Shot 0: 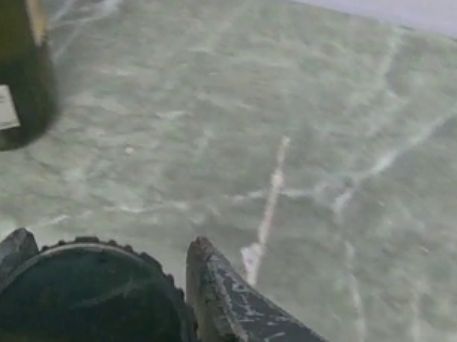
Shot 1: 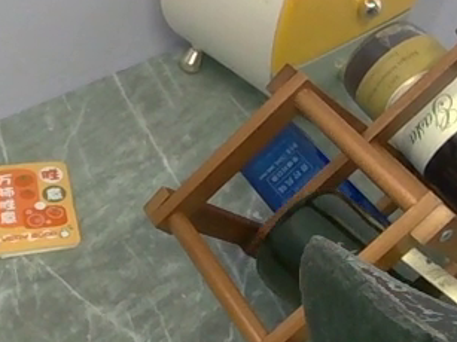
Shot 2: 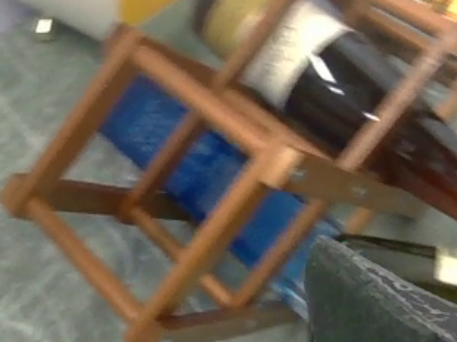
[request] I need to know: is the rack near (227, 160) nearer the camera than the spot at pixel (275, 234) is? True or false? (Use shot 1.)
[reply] True
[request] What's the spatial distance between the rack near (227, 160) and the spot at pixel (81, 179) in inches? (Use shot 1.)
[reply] Approximately 10.6 inches
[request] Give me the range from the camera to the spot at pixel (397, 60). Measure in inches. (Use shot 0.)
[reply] Approximately 18.6 inches
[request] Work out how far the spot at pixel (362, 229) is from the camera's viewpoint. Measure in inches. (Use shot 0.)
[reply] Approximately 16.1 inches
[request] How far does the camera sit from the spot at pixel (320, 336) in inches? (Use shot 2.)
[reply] Approximately 5.5 inches
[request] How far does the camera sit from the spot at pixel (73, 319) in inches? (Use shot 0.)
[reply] Approximately 3.4 inches
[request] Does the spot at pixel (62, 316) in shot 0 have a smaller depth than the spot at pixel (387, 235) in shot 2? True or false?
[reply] True
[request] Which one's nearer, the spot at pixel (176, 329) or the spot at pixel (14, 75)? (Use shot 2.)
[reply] The spot at pixel (176, 329)
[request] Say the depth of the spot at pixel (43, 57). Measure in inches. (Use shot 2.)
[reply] Approximately 26.5 inches
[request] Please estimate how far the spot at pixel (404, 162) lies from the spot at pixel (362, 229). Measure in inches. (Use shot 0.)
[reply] Approximately 2.3 inches
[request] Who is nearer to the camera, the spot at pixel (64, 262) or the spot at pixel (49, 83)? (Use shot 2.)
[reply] The spot at pixel (64, 262)
